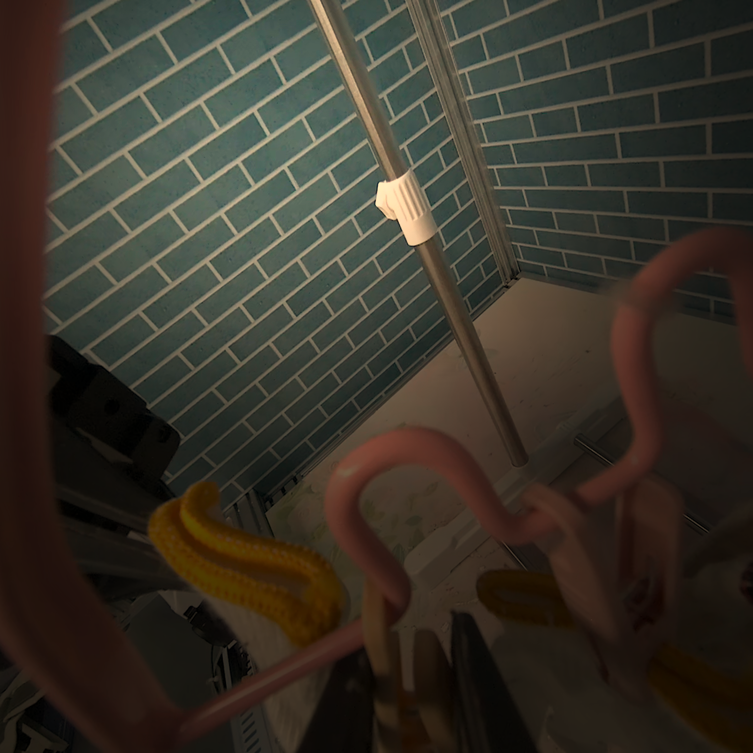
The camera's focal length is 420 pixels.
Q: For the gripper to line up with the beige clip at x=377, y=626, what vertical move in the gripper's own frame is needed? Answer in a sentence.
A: Moving 1.6cm up aligns it.
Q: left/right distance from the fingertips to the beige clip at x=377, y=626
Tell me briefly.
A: About 0.5cm to the left.
